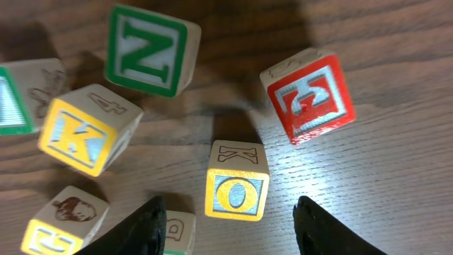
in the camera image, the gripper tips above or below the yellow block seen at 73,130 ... below
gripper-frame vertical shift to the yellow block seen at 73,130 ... up: 26 millimetres
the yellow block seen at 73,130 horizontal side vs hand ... left
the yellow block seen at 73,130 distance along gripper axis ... 20 millimetres
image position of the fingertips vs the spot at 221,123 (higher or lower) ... lower
